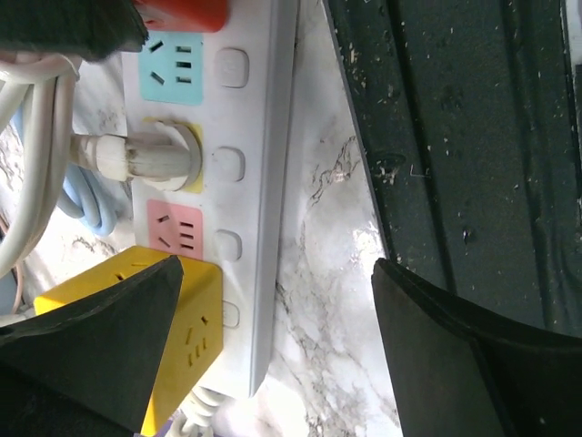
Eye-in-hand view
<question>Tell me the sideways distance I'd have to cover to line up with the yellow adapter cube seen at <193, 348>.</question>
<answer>left: 4.3 cm</answer>
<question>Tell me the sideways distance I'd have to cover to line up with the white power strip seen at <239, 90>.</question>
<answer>left: 1.7 cm</answer>
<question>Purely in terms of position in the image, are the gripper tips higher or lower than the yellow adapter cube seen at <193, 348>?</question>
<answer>higher</answer>
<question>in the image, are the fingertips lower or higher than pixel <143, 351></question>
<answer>higher</answer>
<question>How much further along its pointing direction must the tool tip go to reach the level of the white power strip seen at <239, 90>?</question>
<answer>6.2 cm</answer>
